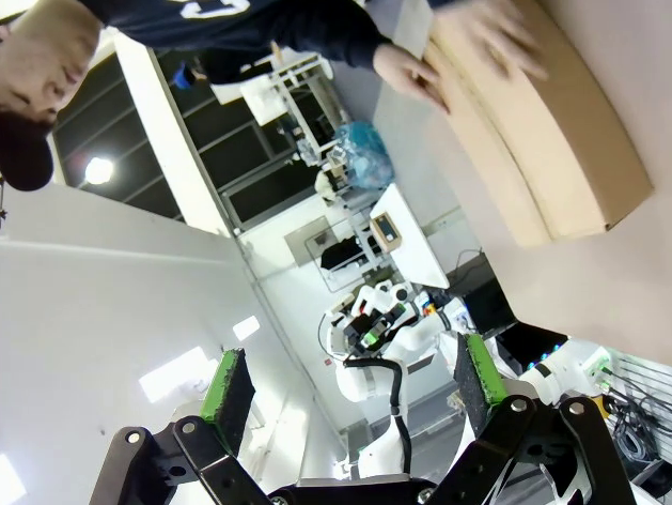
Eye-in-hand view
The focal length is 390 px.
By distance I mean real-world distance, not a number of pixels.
what is distance between the point at x=390, y=226 and the point at x=262, y=320
Use a full sentence. The distance of the point at x=390, y=226 from the point at x=262, y=320 is about 3.2 m.
is the point at x=262, y=320 closer than 10 m to the camera
True or false? True
The point at x=60, y=430 is it farther from camera than the point at x=631, y=77? True or false? True
Find the depth of the point at x=456, y=288. Use a full sentence. The point at x=456, y=288 appears at a camera distance of 2.0 m.
Find how much deeper the point at x=358, y=125 is than the point at x=390, y=226 in this image. Use a full sentence. The difference in camera distance, the point at x=358, y=125 minus the point at x=390, y=226, is 2.0 m.
